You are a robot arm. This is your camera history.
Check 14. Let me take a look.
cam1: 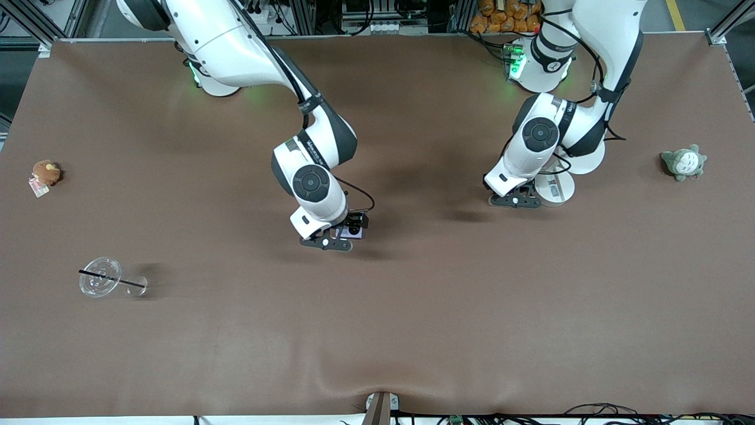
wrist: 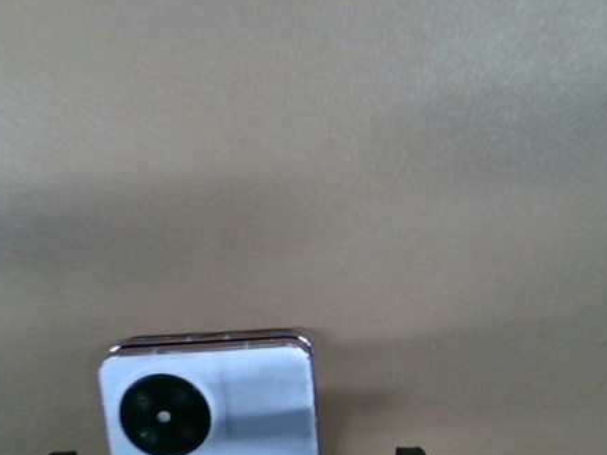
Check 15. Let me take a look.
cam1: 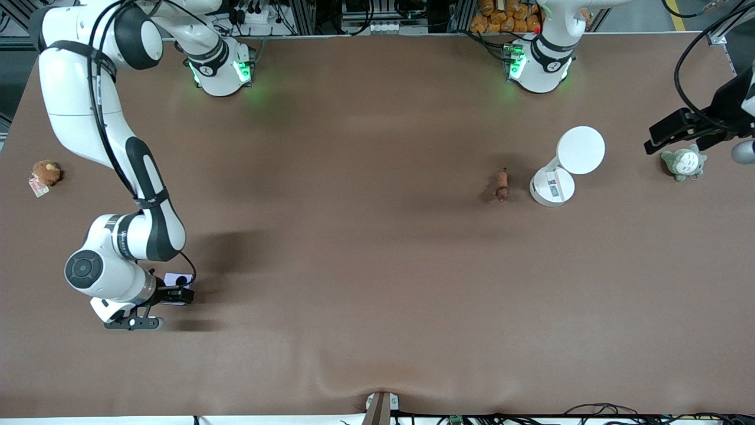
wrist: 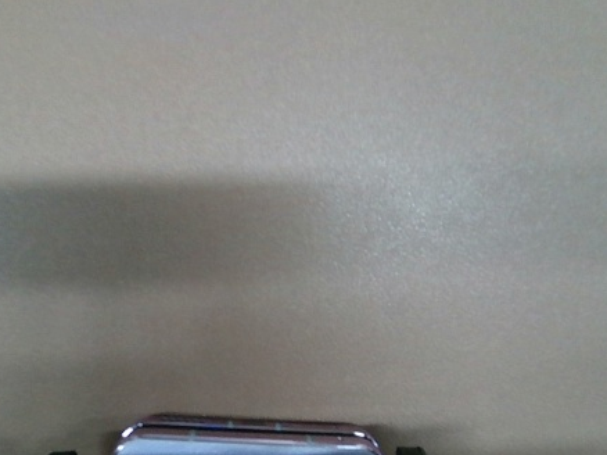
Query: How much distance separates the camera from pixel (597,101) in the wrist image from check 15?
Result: 160 mm
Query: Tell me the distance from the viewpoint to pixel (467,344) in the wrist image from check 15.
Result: 156 mm
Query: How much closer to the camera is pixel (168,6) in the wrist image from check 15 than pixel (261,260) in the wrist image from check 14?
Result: 37 mm
